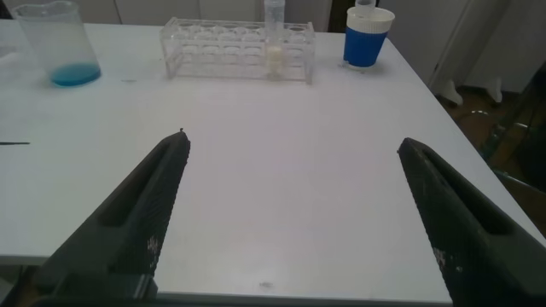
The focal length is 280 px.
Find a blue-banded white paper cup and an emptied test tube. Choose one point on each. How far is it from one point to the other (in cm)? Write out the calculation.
Blue-banded white paper cup: at (368, 21), depth ≈ 43.7 cm
Emptied test tube: at (271, 14), depth ≈ 40.8 cm
Offset across the image ≈ 15.4 cm
Depth offset = 43.7 - 40.8 = 2.9 cm
Distance = √(offset across the image² + depth offset²) = √(15.4² + 2.9²) = 15.7 cm
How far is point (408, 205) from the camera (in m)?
0.28
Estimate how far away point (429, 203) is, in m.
0.10
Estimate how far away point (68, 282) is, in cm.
6.0
